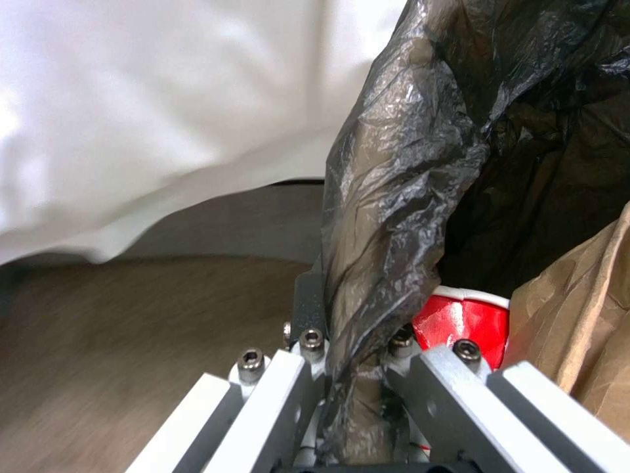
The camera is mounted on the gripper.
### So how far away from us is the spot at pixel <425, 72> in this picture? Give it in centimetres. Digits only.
10.6

